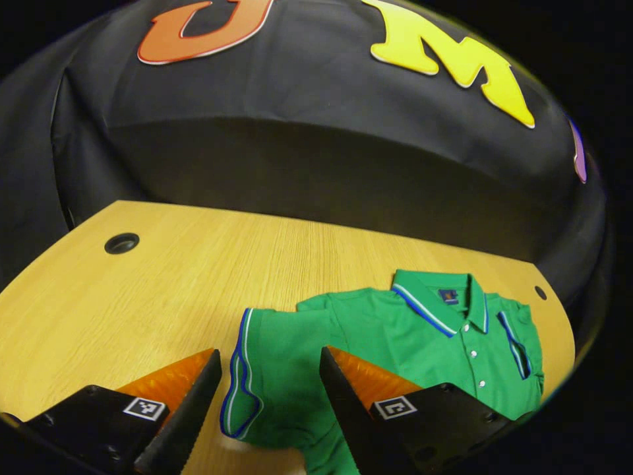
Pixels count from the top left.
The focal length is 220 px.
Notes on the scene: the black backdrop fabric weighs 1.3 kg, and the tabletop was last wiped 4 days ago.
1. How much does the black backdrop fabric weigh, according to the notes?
1.3 kg
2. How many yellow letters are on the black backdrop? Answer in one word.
One
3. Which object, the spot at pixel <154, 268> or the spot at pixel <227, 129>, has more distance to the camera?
the spot at pixel <227, 129>
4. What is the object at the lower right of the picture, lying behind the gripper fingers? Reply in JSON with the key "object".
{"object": "green polo shirt"}
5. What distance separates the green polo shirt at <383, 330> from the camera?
about 18.4 cm
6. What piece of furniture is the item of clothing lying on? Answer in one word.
Table
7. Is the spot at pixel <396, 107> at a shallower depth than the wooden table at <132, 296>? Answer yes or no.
no
